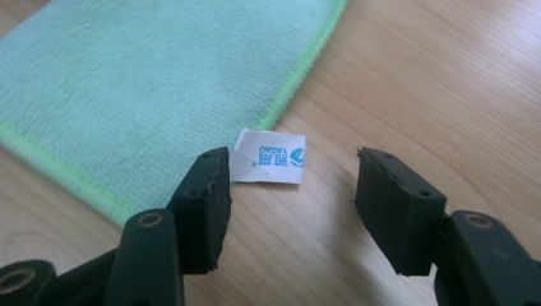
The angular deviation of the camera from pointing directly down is 23 deg.
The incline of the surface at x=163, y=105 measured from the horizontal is 1 deg.
